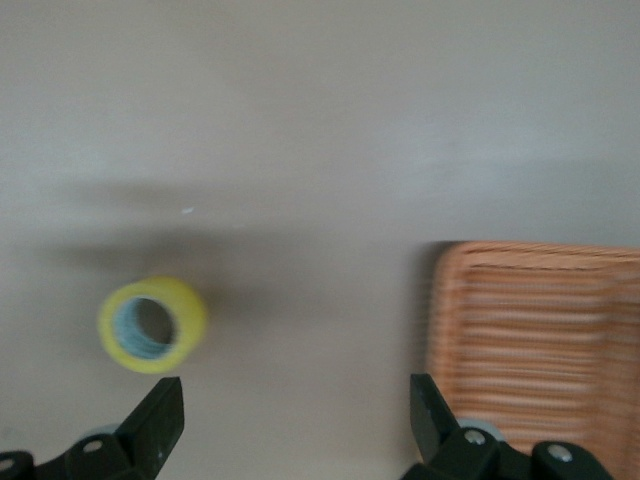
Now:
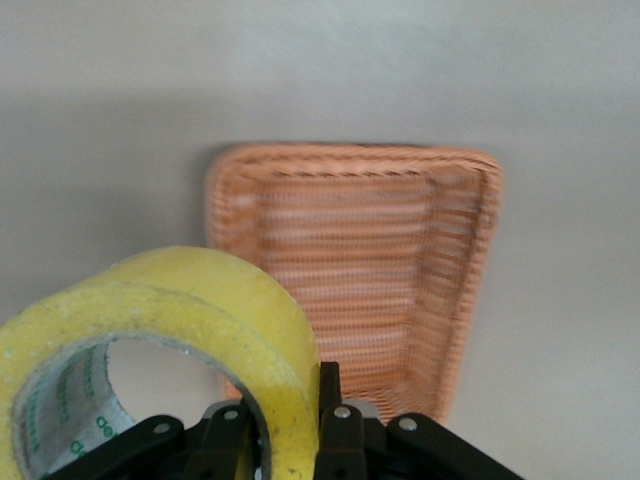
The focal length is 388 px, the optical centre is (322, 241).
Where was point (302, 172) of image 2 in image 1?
[507, 264]
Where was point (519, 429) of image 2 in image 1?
out of view
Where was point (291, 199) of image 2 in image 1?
[493, 285]
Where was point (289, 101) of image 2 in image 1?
[497, 211]
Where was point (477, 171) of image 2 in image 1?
out of view
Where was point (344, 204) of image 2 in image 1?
[537, 291]
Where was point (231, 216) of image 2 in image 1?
[461, 291]
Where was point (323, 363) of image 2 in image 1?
on the gripper
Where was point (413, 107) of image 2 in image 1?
[596, 216]
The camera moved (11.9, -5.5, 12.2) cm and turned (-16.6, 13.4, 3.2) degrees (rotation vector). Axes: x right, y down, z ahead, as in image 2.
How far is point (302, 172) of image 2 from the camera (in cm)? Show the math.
In image 1: (507, 264)
Lens distortion: small
Corrected for the turn = (507, 264) rotated by (16.6, -13.4, -3.2) degrees = (406, 145)
Shift in x = 406 - 302 = 104 px
Pixels from centre = 406 - 322 = 84 px
Depth = (focal length × move right - pixels from centre × move ahead) / shift = (388 × 11.9 - 84 × 12.2) / 104 = (4617.2 - 1024.8) / 104 = 3592.4 / 104 = 34.5 cm
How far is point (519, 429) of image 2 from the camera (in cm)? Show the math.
In image 1: out of view, so can't triangulate
Estimated depth ≈ 56.7 cm
